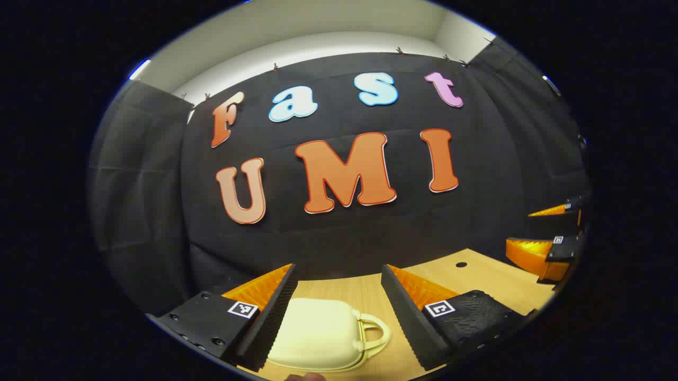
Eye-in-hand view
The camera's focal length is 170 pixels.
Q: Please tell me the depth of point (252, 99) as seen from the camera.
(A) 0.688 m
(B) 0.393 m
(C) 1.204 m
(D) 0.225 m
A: A
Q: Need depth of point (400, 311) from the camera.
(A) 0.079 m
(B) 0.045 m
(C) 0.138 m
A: A
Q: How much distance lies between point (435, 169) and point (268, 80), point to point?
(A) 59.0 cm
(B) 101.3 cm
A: B
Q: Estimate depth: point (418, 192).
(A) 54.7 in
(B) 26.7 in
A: B
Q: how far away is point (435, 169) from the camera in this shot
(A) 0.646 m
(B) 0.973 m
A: A
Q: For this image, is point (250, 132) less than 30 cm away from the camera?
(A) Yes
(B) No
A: B
